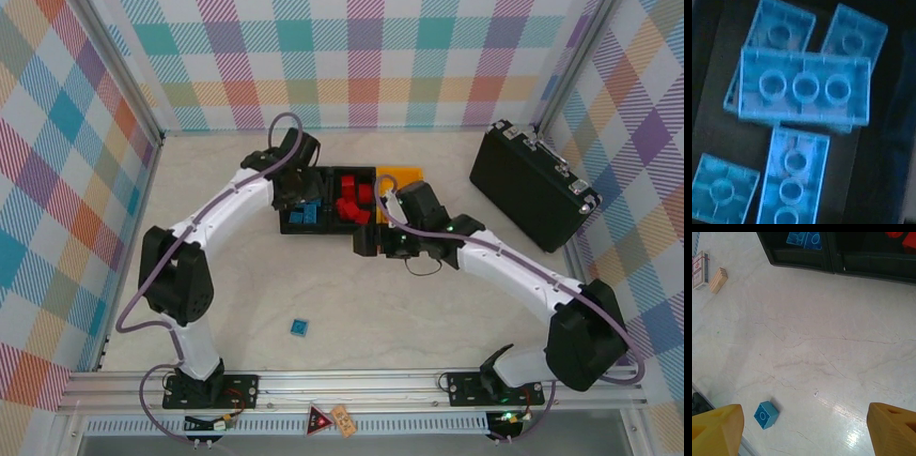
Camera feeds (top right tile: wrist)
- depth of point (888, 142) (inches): 7.7
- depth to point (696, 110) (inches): 8.8
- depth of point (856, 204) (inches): 8.5
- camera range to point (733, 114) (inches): 9.1
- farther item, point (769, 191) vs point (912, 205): point (769, 191)
